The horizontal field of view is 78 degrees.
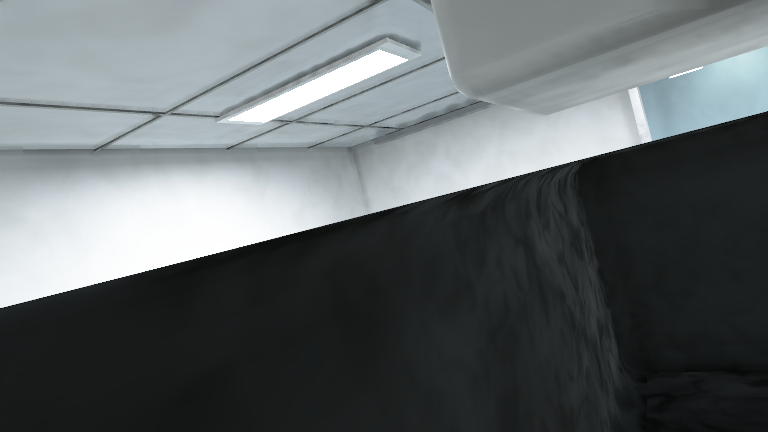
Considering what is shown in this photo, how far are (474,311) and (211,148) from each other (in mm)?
4360

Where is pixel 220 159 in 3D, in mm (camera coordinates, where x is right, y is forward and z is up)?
(-1472, 4259, 509)

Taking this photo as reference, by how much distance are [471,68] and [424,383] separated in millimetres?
233

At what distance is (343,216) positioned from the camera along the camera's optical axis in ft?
18.69

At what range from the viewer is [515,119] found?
201.64 inches

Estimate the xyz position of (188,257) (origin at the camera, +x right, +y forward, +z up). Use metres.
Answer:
(-1.556, 3.764, -0.330)

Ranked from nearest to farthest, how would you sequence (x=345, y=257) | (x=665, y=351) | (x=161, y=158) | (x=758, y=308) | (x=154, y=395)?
(x=154, y=395) → (x=345, y=257) → (x=758, y=308) → (x=665, y=351) → (x=161, y=158)

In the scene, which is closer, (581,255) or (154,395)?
(154,395)

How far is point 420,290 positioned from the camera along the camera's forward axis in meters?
0.14

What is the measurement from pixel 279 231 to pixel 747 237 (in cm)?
449.2

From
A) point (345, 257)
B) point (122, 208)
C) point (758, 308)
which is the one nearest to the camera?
point (345, 257)

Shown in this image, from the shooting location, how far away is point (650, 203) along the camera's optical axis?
464 mm

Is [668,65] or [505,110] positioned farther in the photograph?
[505,110]

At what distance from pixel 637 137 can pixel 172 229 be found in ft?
14.09

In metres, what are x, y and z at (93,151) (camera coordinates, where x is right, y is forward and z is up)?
(-2.027, 3.301, 0.450)

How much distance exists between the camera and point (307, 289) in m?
0.10

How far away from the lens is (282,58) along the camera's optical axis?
8.311 ft

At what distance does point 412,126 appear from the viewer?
5413mm

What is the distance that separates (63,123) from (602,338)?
307.4 centimetres

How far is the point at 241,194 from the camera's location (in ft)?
14.38

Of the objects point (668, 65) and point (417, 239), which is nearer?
point (417, 239)

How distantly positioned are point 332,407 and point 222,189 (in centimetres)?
435.4

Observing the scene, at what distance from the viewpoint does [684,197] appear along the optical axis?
1.476ft
